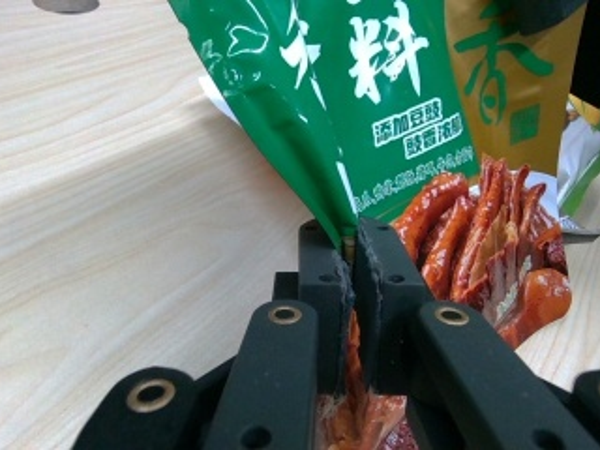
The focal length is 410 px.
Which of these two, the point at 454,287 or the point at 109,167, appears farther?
the point at 109,167

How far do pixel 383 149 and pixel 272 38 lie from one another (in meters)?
0.052

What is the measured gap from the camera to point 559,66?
14.9cm

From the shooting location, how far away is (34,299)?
168mm

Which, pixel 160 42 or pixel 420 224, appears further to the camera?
pixel 160 42

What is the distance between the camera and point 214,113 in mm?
272

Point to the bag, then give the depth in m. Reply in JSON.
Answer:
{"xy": [379, 113], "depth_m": 0.122}

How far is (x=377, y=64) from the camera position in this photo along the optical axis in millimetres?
122

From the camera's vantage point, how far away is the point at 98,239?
192 mm

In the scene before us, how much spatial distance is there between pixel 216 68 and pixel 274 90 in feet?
0.044

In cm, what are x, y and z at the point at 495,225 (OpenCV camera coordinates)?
(6.3, 0.0, 12.8)

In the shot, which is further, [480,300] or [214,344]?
[214,344]

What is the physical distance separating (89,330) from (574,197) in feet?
0.843

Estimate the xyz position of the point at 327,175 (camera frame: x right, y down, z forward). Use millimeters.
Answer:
(6, -12, 96)

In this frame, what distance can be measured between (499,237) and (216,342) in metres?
0.115

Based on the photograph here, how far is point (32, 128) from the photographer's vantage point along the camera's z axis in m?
0.235

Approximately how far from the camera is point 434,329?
69 mm

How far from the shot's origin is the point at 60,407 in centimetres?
14.3
